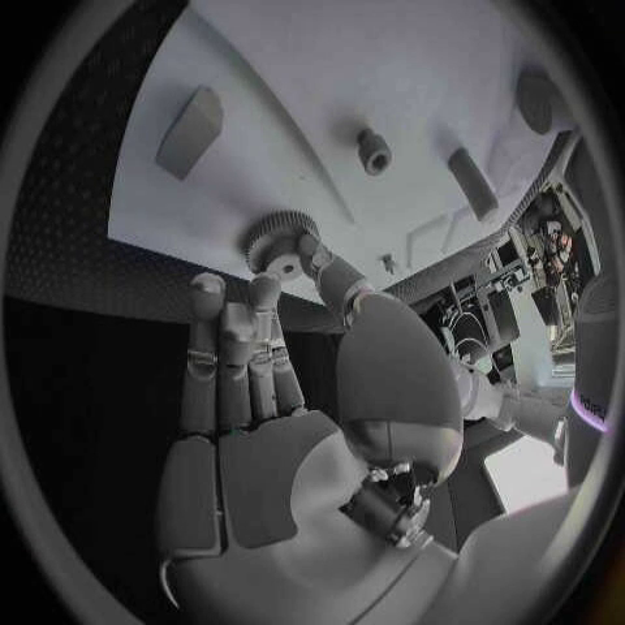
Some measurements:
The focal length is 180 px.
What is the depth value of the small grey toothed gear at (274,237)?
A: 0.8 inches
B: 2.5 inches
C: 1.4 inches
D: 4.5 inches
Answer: D
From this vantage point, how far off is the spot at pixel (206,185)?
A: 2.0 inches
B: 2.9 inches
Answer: B
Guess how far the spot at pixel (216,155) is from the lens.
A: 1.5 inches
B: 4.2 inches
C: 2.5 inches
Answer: C
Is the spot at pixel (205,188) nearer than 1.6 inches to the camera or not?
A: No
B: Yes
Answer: A
